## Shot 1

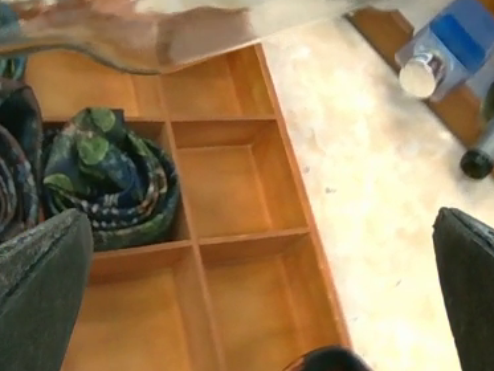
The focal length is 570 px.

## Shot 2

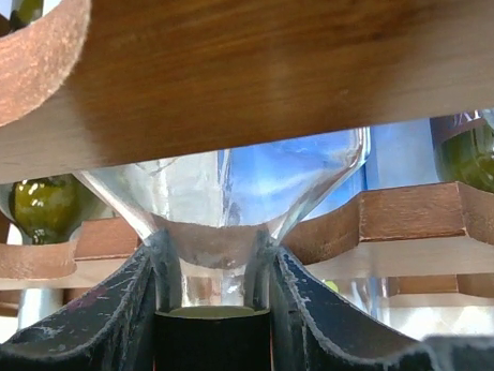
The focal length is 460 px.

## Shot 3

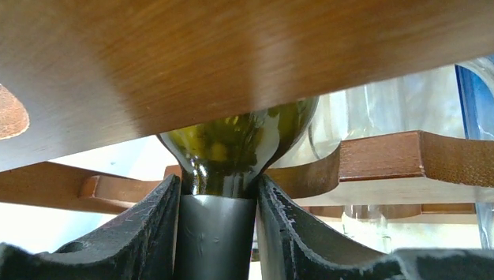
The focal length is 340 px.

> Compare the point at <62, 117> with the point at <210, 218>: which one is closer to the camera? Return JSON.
{"estimate": "point at <62, 117>"}
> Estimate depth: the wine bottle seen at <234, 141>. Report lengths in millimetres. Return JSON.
{"estimate_mm": 106}
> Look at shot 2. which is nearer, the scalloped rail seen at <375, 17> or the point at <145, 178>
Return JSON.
{"estimate": "scalloped rail seen at <375, 17>"}
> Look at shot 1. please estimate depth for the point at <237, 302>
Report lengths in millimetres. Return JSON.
{"estimate_mm": 390}
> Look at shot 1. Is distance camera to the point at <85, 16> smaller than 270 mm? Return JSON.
{"estimate": true}
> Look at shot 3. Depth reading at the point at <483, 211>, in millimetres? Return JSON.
{"estimate_mm": 153}
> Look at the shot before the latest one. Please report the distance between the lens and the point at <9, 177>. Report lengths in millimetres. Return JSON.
{"estimate_mm": 71}
